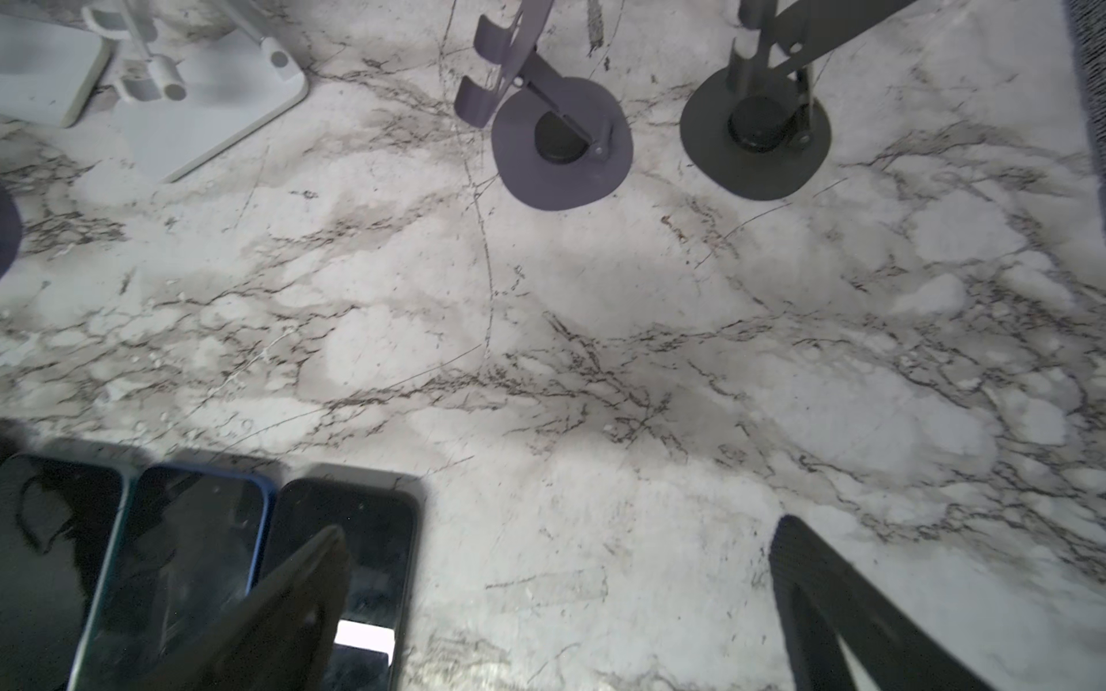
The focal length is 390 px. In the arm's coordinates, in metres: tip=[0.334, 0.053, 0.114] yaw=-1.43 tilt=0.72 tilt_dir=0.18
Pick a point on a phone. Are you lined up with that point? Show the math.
Phone: at (374, 516)
Going straight down, the gripper lands at: (541, 494)
Error right in the picture ≈ -0.080 m
Error up in the picture ≈ -0.009 m
Picture right, in the arm's axes = (cos(yaw), sin(yaw)) = (cos(-1.43), sin(-1.43)) = (0.140, -0.990)
Picture up, in the arm's axes = (-sin(yaw), cos(yaw)) = (0.990, 0.140)
Move = error right × picture right + error up × picture up = -0.080 × (0.140, -0.990) + (-0.009) × (0.990, 0.140) = (-0.020, 0.078) m
Goal = tip + move = (0.334, 0.053) + (-0.020, 0.078) = (0.314, 0.131) m
Length of the move = √((-0.020)² + 0.078²) = 0.081 m
Lined up (within 0.02 m)? 0.081 ≥ 0.02, so no
